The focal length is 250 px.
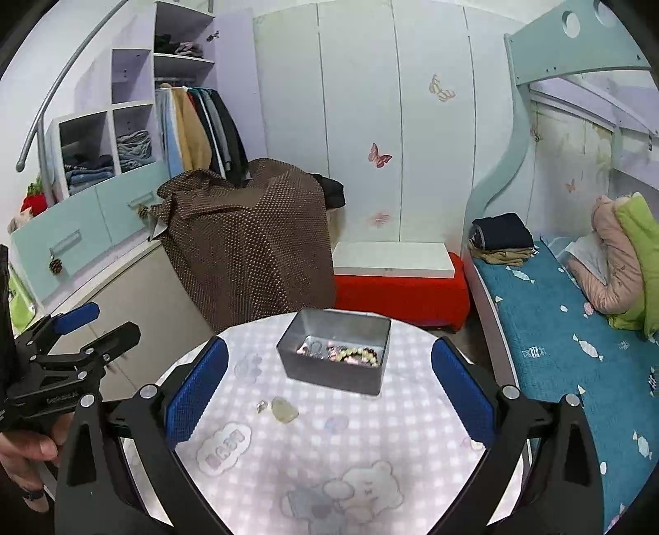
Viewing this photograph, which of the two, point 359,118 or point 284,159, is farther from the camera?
point 284,159

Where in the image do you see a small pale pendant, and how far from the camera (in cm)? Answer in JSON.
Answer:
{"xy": [284, 410], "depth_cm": 30.8}

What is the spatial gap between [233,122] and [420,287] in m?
1.298

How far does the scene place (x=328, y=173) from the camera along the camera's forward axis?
1342 millimetres

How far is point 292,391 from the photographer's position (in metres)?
0.339

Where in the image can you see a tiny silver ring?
(261, 407)

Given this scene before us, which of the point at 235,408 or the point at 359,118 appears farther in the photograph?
the point at 359,118

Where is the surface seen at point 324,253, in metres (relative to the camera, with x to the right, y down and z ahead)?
(-0.022, -0.064, 1.116)

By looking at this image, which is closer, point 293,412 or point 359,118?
point 293,412

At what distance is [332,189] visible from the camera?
1197mm

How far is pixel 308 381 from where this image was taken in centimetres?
34.7

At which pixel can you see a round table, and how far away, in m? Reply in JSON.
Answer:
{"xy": [370, 432], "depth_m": 0.270}

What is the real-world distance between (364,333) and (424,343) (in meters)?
0.105

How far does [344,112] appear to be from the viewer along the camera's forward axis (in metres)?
1.147

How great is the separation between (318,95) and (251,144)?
461 mm

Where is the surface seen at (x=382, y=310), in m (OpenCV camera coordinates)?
(0.272, 0.222, 1.282)

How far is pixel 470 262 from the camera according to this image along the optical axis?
1196 millimetres

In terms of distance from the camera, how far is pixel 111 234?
2.175 ft

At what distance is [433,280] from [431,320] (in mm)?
244

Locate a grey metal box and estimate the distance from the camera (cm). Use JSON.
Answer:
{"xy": [335, 350], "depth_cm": 39.7}

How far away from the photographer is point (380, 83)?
1.022 metres
